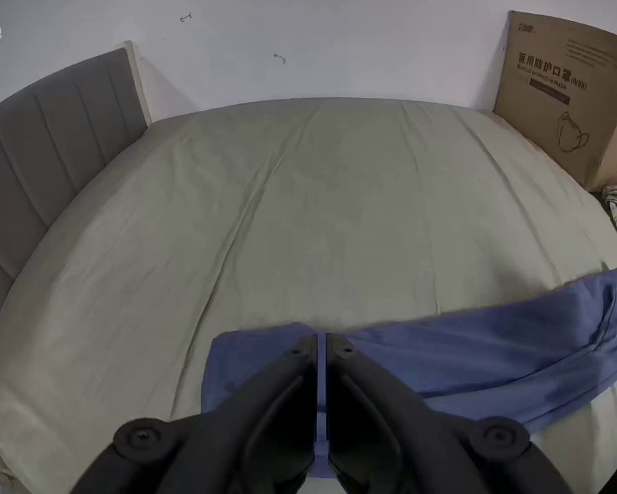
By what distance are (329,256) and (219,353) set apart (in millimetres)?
171

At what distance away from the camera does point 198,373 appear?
0.714ft

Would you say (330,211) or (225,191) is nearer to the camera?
(330,211)

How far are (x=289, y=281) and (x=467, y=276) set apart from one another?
0.724 ft

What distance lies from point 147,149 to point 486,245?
868 millimetres

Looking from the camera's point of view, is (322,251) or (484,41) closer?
(322,251)

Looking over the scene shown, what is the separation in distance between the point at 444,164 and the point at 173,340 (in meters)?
0.560

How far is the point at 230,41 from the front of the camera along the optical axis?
0.671 meters

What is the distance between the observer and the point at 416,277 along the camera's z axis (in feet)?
0.920

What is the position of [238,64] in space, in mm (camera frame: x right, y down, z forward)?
(-267, -663, 743)

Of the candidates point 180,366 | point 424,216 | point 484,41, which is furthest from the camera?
point 484,41

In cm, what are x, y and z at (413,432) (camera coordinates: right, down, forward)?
(2.6, 4.7, 4.9)

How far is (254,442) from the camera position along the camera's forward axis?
0.052 meters

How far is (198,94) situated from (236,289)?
0.906 metres

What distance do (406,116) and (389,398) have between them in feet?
2.627

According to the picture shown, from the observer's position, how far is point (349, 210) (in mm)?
369

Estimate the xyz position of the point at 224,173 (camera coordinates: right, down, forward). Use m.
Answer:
(-0.167, -0.143, 0.468)

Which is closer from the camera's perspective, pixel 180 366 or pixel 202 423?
pixel 202 423

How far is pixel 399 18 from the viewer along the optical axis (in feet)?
1.969

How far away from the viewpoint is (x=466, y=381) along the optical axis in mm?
178

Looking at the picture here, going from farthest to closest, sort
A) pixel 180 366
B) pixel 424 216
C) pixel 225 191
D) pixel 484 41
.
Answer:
pixel 484 41, pixel 225 191, pixel 424 216, pixel 180 366

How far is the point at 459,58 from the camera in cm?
67.8

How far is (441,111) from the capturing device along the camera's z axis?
732 mm
